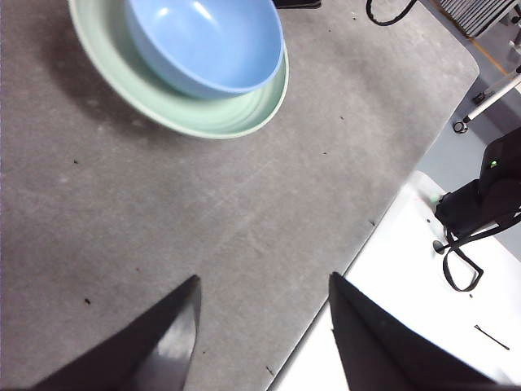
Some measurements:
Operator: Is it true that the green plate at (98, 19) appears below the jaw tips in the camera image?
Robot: No.
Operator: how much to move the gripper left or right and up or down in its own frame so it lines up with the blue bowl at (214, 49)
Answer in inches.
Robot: The sideways and vertical offset from the gripper's axis to the blue bowl at (214, 49) is 2.3 inches to the left and 3.1 inches up.
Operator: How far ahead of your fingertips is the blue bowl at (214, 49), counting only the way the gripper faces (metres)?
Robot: Still 0.336 metres.
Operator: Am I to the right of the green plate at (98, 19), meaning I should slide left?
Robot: yes
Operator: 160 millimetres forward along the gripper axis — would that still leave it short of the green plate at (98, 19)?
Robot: yes
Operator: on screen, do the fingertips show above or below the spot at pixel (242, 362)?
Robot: The fingertips appear above the spot at pixel (242, 362) in the 2D image.
